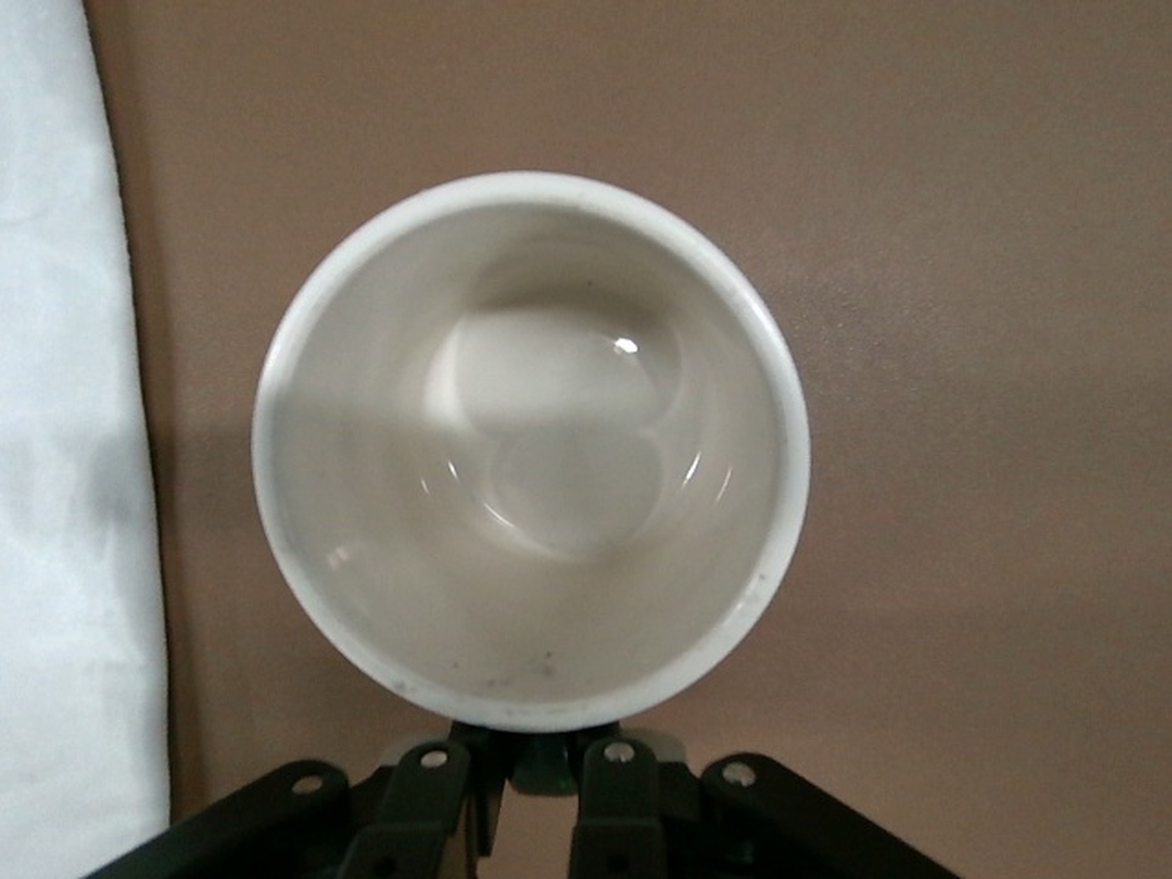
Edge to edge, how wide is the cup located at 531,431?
About 100mm.
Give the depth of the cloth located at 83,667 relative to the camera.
I'd estimate 209mm.
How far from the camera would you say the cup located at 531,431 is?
Approximately 201mm.
